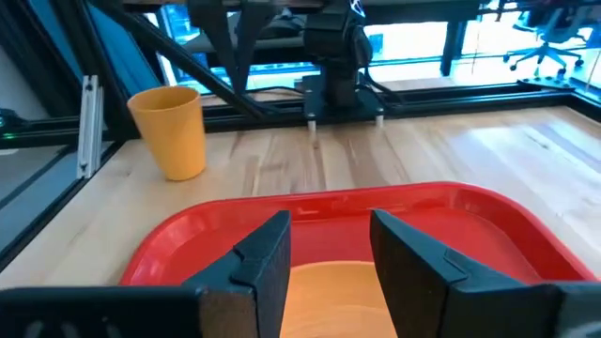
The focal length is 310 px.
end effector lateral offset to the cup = 0.17 m left
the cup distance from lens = 0.36 m
